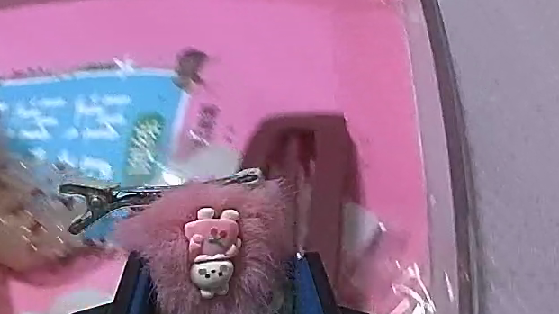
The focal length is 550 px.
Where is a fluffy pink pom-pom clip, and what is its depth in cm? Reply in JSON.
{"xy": [216, 246], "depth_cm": 11.5}
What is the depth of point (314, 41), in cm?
24.1
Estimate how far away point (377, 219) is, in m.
0.183
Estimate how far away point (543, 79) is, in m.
0.202
